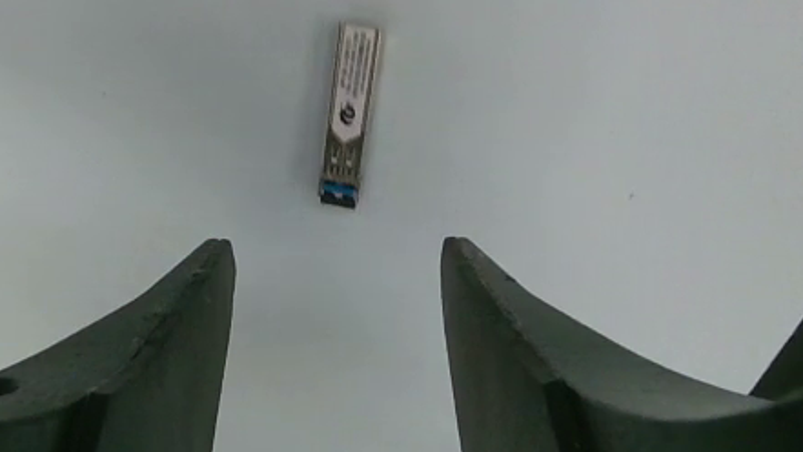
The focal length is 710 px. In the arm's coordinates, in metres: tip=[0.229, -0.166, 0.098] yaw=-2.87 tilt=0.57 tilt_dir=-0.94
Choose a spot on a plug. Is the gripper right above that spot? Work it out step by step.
Plug: at (350, 113)
Where the gripper would land: (395, 141)
Gap right in the picture: about -0.014 m
Gap up in the picture: about 0.009 m
Picture right, in the arm's axes = (cos(yaw), sin(yaw)) = (cos(-2.87), sin(-2.87)) = (-0.963, -0.268)
Picture up, in the arm's axes = (-sin(yaw), cos(yaw)) = (0.268, -0.963)
Move = gap right * picture right + gap up * picture up = -0.014 * (-0.963, -0.268) + 0.009 * (0.268, -0.963) = (0.016, -0.005) m
Goal = tip + move = (0.229, -0.166) + (0.016, -0.005) = (0.245, -0.171) m
Distance to move = sqrt(0.016^2 + (-0.005)^2) = 0.017 m
Lined up (within 0.02 m)? 0.017 < 0.02, so yes
